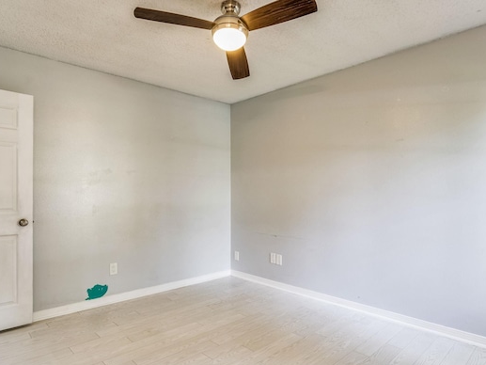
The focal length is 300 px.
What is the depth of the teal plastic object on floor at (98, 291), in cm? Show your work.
Edge pixels: (86, 292), (108, 288)
True size: about 23.0 cm
Apparent size = sqrt((108 - 86)^2 + (292 - 288)^2) = 22 px
Depth = focal length * true size / apparent size = 300 * 23.0 / 22 = 313.6 cm
